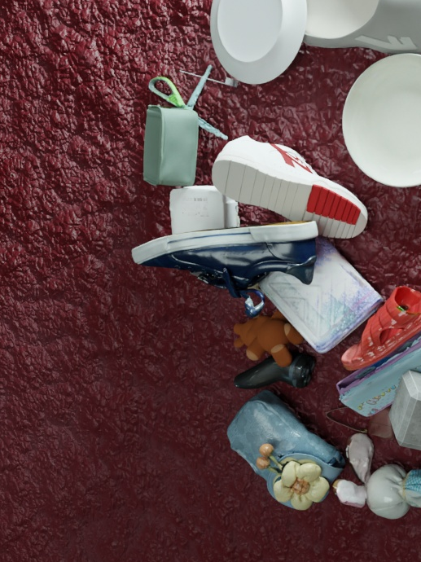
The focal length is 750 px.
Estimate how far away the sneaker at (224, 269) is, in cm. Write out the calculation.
Edge pixels: (132, 255), (318, 236)
Real size across the line of sight ≈ 27.6 cm
Apparent size = sqrt((318 - 132)^2 + (255 - 236)^2) = 187 px
Depth = focal length * real size / apparent size = 750 * 27.6 / 187 = 110.7 cm
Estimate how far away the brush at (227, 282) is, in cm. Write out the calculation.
Edge pixels: (192, 272), (262, 278)
Real size across the line of sight ≈ 11.5 cm
Apparent size = sqrt((262 - 192)^2 + (278 - 272)^2) = 70 px
Depth = focal length * real size / apparent size = 750 * 11.5 / 70 = 123.2 cm
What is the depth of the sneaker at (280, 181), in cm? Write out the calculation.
Edge pixels: (216, 157), (367, 219)
Real size across the line of sight ≈ 24.3 cm
Apparent size = sqrt((367 - 216)^2 + (219 - 157)^2) = 163 px
Depth = focal length * real size / apparent size = 750 * 24.3 / 163 = 111.8 cm
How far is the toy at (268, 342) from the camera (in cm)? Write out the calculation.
Edge pixels: (234, 340), (304, 340)
Real size across the line of sight ≈ 10.9 cm
Apparent size = 304 - 234 = 70 px
Depth = focal length * real size / apparent size = 750 * 10.9 / 70 = 116.8 cm
